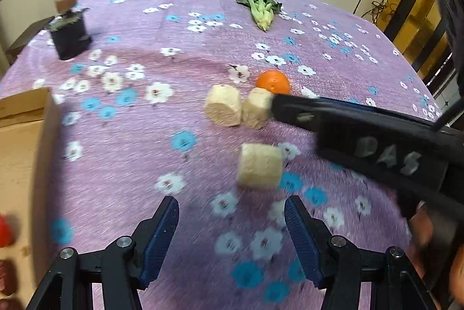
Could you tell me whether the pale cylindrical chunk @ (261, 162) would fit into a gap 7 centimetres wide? Yes
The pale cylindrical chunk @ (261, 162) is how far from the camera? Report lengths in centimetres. 14.3
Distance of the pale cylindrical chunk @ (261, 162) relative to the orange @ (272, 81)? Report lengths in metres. 0.089
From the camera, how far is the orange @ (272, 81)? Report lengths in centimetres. 19.2
